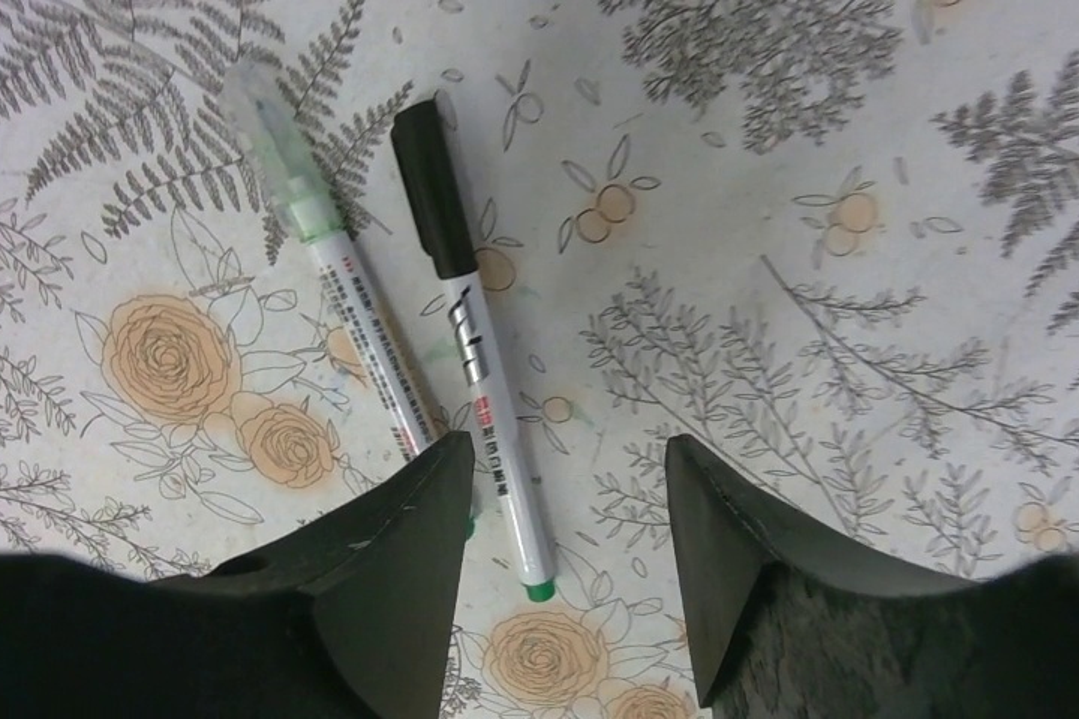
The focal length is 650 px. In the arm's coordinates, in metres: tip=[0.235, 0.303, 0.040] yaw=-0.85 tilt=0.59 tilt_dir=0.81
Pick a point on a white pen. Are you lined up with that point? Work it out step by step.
White pen: pixel (418, 141)
Going straight down, the gripper lands at: (578, 397)
Gap right in the picture ~ -0.038 m
Gap up in the picture ~ 0.068 m
Picture right, in the arm's axes = (cos(yaw), sin(yaw)) = (cos(-0.85), sin(-0.85)) = (0.660, -0.751)
Picture up, in the arm's axes = (-sin(yaw), cos(yaw)) = (0.751, 0.660)
Move = gap right * picture right + gap up * picture up = -0.038 * (0.660, -0.751) + 0.068 * (0.751, 0.660) = (0.026, 0.073) m
Goal = tip + move = (0.235, 0.303) + (0.026, 0.073) = (0.261, 0.376) m
Length of the move = sqrt(0.026**2 + 0.073**2) = 0.077 m
Lined up (within 0.02 m)? 0.077 >= 0.02, so no
